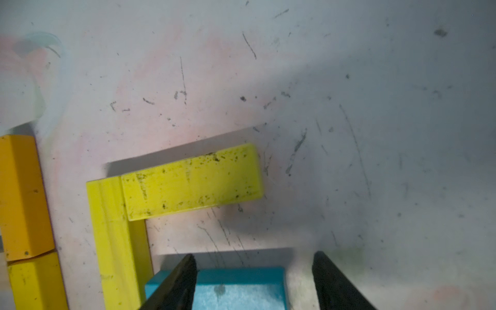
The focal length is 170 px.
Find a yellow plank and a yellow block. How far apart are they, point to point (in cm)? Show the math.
Yellow plank: at (219, 178), depth ~ 10.4 cm
Yellow block: at (121, 241), depth ~ 11.7 cm
Difference across the image ~ 8.0 cm
Depth difference = 11.7 - 10.4 = 1.3 cm
Distance = sqrt(difference across the image**2 + depth difference**2) = sqrt(8.0**2 + 1.3**2) = 8.1 cm
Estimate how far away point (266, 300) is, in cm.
10.2
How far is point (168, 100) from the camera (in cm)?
12.6
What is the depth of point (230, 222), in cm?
11.8
